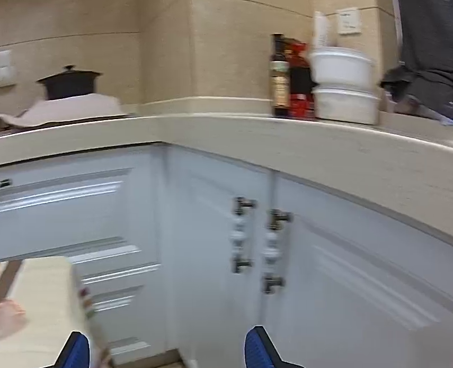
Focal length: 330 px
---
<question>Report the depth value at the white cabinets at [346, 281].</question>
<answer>Somewhere near 326 mm.</answer>
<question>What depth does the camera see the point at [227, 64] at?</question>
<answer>Looks like 881 mm.</answer>
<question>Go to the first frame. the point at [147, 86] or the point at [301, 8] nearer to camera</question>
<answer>That would be the point at [301, 8].</answer>
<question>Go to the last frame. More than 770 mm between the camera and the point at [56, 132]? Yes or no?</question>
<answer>No.</answer>
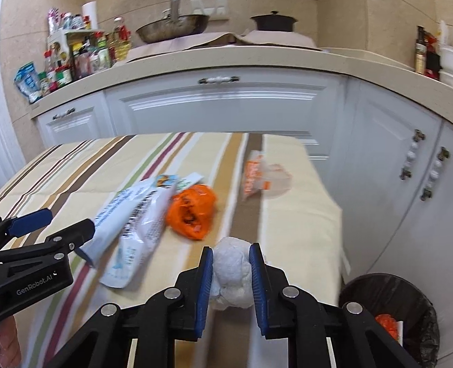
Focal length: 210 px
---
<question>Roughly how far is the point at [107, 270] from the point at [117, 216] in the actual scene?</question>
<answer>approx 57 mm</answer>
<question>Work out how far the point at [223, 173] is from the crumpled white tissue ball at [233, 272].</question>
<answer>Straight line: 193 mm.</answer>
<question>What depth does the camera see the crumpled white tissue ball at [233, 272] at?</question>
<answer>It's about 101 mm away.</answer>
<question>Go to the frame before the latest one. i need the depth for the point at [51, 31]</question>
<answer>Around 1032 mm.</answer>
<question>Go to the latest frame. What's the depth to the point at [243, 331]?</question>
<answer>It's roughly 119 mm from the lens.</answer>
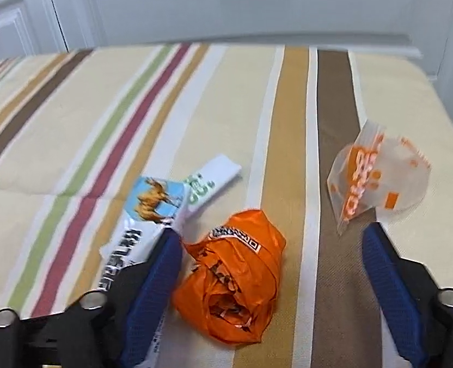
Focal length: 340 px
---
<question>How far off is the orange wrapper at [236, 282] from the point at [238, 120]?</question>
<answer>Straight line: 143 mm.</answer>
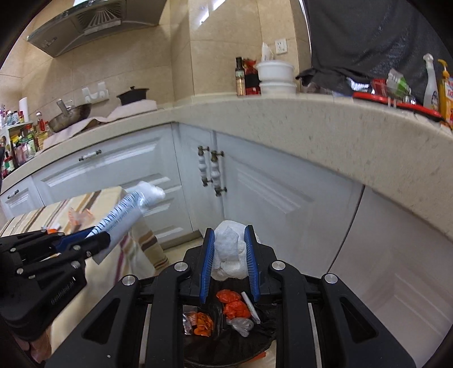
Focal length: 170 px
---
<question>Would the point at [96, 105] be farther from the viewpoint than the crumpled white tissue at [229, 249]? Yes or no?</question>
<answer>Yes.</answer>
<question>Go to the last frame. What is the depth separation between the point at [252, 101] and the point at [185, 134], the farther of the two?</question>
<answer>Estimated 446 mm.</answer>
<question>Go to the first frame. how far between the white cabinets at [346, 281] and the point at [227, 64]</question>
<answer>Roughly 718 mm.</answer>
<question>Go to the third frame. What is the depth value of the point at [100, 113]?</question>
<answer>Its depth is about 260 mm.</answer>
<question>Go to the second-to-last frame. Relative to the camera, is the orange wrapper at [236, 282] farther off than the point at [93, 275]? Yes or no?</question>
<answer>No.</answer>
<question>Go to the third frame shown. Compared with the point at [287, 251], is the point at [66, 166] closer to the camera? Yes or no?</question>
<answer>No.</answer>
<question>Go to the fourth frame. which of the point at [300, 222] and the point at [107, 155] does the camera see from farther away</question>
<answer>The point at [107, 155] is deeper.</answer>
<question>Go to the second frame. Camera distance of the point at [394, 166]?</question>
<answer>The camera is 387 mm from the point at [394, 166].</answer>
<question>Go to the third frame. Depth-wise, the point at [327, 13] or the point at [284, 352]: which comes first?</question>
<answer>The point at [284, 352] is nearer.</answer>
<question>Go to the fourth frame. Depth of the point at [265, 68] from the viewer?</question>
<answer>That's 622 mm.</answer>
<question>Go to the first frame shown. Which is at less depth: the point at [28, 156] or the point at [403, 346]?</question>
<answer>The point at [403, 346] is closer.</answer>
